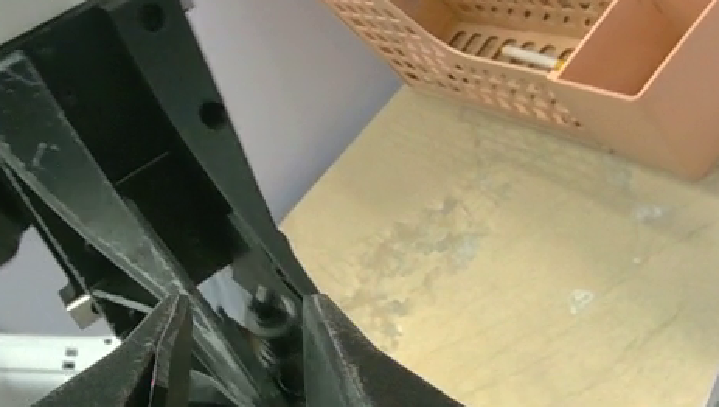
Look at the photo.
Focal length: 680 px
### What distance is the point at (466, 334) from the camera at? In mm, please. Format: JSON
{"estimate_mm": 503}

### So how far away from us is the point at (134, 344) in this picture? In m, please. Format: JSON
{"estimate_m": 0.105}

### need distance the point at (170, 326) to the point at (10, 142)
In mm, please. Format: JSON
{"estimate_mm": 94}

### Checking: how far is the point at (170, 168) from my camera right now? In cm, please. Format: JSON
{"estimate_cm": 21.3}

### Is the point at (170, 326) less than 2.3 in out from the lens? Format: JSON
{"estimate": false}

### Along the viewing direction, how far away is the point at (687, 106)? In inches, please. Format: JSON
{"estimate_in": 16.5}

